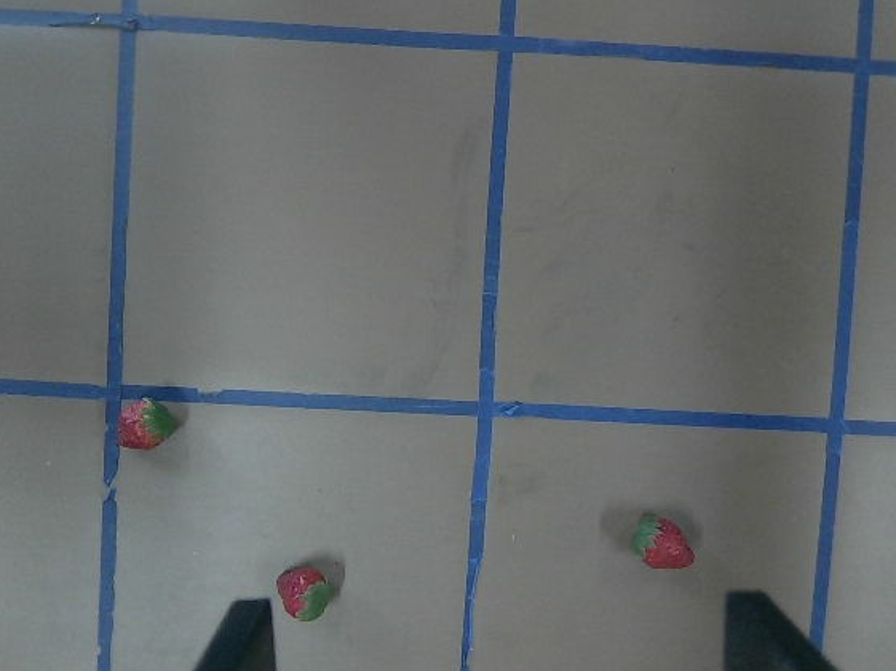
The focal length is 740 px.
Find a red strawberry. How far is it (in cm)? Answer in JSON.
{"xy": [657, 542], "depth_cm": 46.9}
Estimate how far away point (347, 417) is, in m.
0.488
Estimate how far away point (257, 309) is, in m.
0.483
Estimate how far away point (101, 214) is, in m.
0.477
